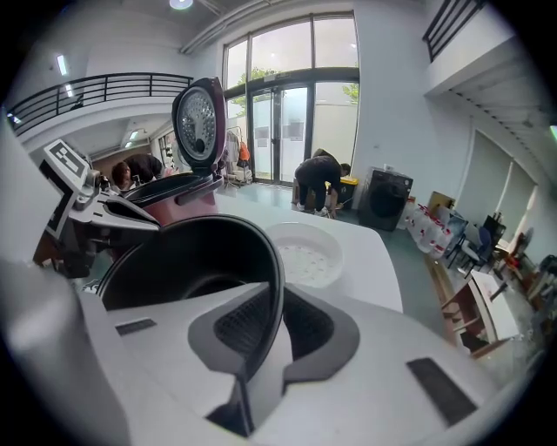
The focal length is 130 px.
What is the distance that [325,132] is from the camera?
2297 millimetres

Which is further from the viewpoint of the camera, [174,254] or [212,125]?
[212,125]

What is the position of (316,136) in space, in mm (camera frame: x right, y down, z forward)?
(778, -1753, 2415)

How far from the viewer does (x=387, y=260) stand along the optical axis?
297mm

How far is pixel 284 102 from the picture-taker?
2.33 meters

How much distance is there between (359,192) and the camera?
2.12 metres

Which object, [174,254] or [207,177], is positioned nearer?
[174,254]

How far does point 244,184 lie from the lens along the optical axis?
3438mm

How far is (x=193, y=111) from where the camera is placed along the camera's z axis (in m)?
0.28

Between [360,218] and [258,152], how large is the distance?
2835mm

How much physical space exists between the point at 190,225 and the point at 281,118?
3316 mm

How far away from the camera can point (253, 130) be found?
294.6 centimetres

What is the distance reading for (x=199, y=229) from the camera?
0.16 meters

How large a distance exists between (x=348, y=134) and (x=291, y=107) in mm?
1362

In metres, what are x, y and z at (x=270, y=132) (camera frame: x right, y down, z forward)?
(-0.213, -2.092, 2.800)

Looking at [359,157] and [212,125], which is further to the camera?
[359,157]

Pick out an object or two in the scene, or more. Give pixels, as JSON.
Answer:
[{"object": "pot", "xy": [183, 256]}, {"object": "white perforated steamer tray", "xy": [304, 253]}]

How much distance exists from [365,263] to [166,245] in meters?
0.42
